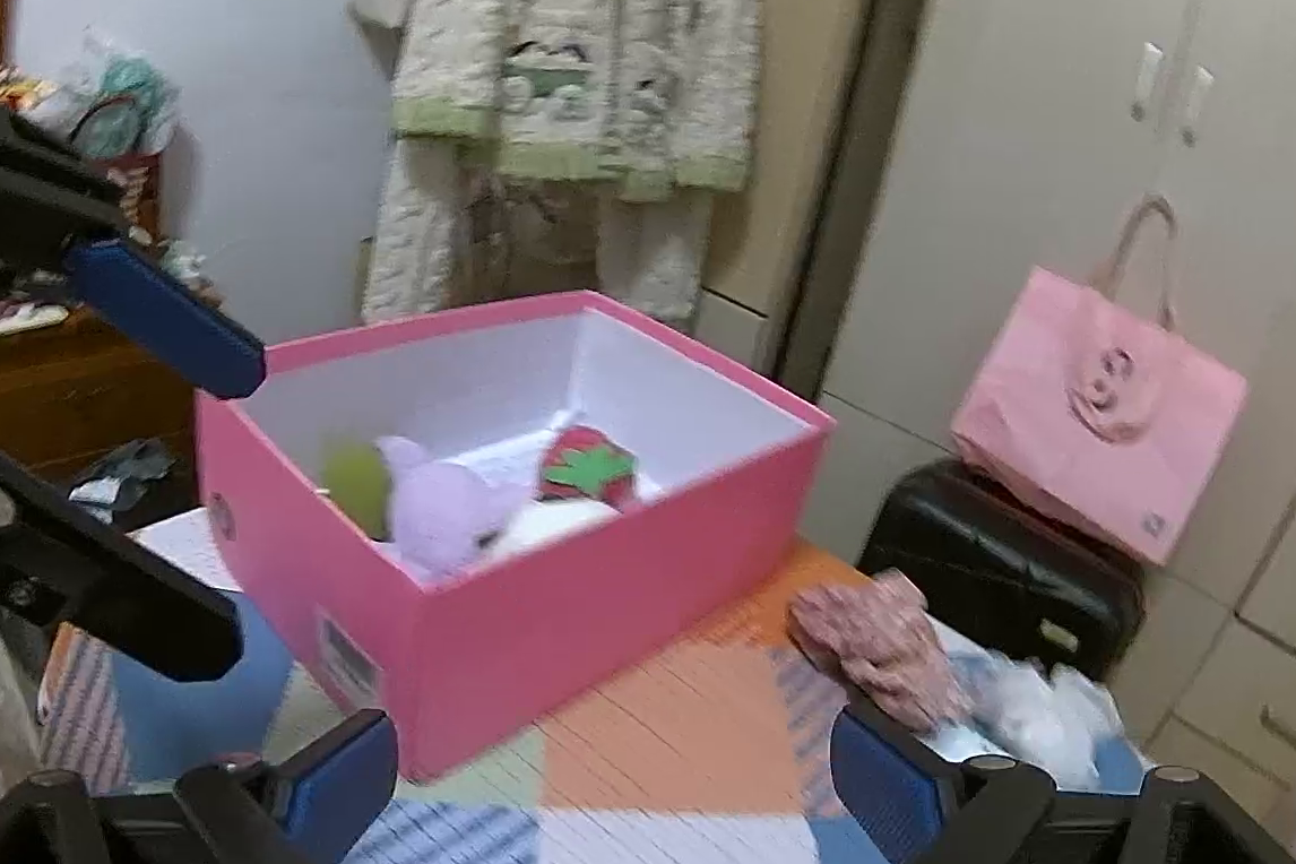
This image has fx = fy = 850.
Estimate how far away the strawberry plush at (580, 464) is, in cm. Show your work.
Actual size ~ 6.0 cm
Opposite edges: (541, 460), (636, 471)
Apparent size = sqrt((636 - 541)**2 + (471 - 460)**2) = 96 px
Distance from the camera = focal length * actual size / apparent size = 850 * 6.0 / 96 = 53.1 cm
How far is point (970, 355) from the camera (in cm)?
107.7
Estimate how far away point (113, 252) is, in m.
0.158
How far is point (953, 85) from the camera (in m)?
0.954
